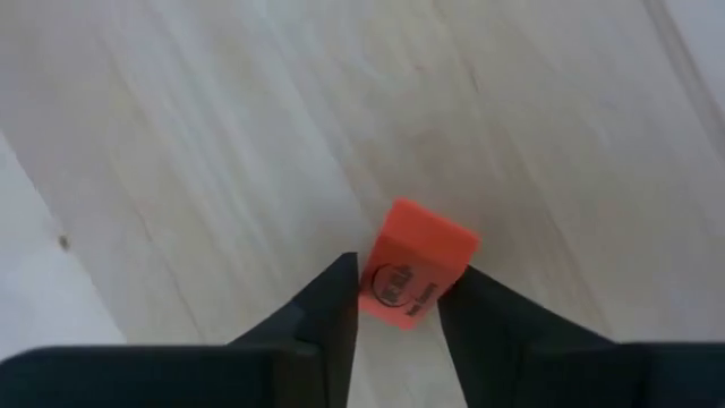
width of the small orange-red eraser (centimetres)	2
